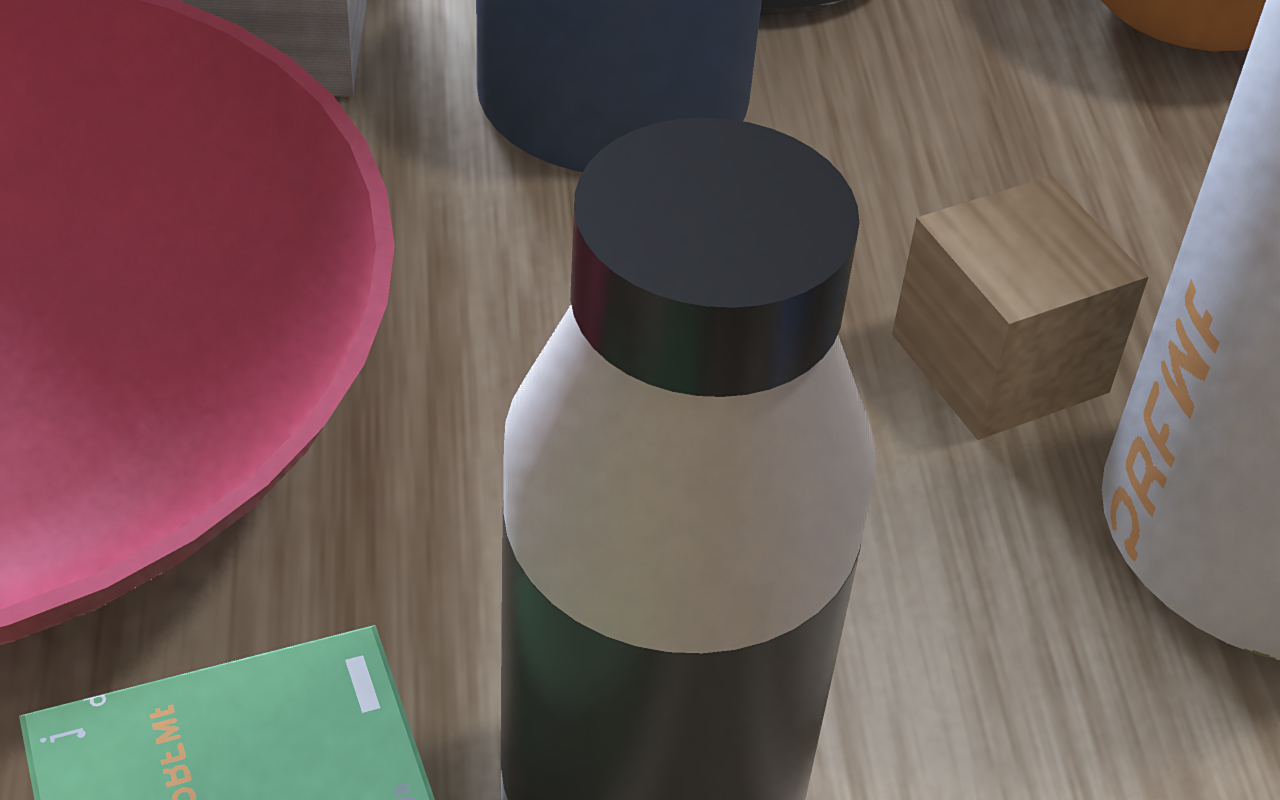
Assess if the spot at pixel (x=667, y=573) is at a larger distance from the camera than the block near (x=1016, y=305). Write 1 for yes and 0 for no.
0
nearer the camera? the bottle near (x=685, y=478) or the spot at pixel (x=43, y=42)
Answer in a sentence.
The bottle near (x=685, y=478) is in front.
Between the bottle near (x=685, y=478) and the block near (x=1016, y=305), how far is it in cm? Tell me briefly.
roughly 13.5 cm
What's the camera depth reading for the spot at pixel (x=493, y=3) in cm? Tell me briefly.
Estimated at 37.8 cm.
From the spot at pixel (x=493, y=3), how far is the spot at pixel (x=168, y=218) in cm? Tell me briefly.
7.5 cm
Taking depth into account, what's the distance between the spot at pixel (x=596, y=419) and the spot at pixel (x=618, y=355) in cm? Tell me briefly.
Approximately 1.0 cm.
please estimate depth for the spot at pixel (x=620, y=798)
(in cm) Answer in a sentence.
I'd say 24.9 cm.
